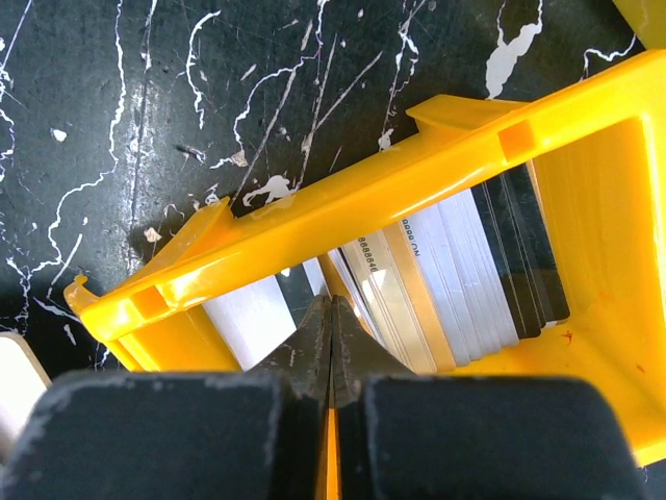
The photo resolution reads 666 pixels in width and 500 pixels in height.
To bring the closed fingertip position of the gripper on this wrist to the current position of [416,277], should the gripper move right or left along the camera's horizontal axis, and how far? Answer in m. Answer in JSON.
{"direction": "right", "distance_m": 0.032}

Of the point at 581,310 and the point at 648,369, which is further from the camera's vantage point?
the point at 581,310

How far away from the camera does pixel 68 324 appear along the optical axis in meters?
0.18

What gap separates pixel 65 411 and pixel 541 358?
0.17 m

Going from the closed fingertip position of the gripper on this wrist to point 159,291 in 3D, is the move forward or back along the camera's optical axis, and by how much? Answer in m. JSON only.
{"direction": "back", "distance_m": 0.056}

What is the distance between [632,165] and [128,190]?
0.16 meters

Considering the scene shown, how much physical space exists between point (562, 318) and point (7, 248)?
231 mm

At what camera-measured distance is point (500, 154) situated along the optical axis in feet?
0.28

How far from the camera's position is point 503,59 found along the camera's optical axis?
0.494ft

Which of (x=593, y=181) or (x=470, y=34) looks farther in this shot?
(x=470, y=34)

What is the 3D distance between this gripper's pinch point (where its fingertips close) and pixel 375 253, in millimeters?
25

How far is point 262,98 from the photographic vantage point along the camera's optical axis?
150 millimetres

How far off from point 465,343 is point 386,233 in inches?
2.38

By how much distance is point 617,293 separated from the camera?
0.402 ft

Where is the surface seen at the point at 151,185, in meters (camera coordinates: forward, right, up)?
(0.160, -0.073, 0.027)

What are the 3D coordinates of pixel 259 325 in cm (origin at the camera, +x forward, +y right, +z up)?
(17.3, -3.3, -3.0)

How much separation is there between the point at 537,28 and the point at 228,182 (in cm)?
12.9

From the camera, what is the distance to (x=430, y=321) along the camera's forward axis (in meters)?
0.16

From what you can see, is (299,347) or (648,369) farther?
(648,369)

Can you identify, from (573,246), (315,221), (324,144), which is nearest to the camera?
(315,221)

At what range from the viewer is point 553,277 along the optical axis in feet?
0.52

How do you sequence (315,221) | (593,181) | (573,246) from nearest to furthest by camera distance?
(315,221) → (593,181) → (573,246)

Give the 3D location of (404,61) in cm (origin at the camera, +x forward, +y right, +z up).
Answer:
(14.9, 2.5, 7.1)

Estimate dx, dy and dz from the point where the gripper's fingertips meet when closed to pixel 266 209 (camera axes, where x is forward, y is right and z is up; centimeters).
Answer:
(0.7, -2.5, 3.6)

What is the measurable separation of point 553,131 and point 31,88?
0.17 m

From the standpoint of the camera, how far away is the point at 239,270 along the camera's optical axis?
9.2cm

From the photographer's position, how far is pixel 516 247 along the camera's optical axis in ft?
0.51
